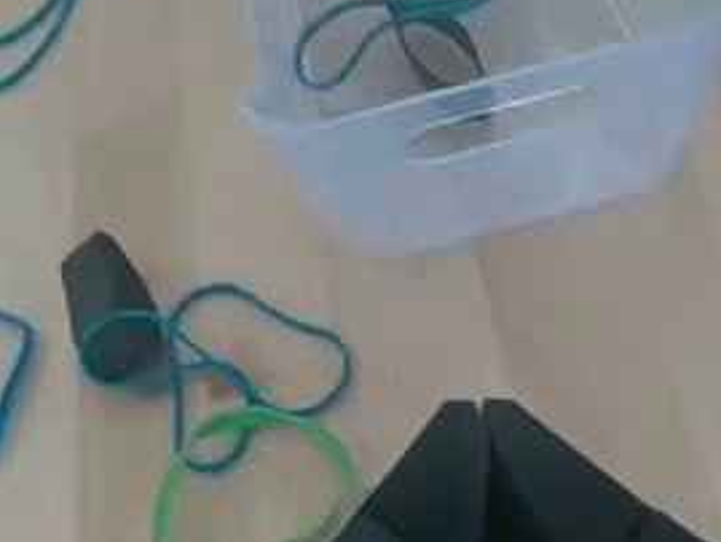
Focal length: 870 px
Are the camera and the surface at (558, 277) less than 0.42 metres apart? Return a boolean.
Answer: True
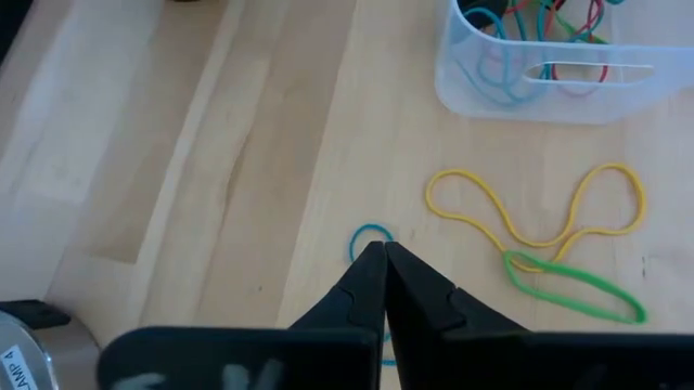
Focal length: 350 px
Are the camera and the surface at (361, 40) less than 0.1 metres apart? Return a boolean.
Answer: False
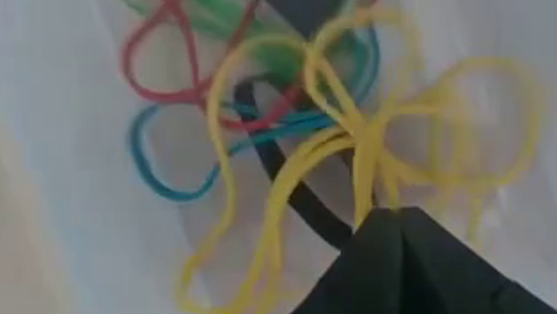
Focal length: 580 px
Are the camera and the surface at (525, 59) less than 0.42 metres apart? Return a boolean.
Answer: True
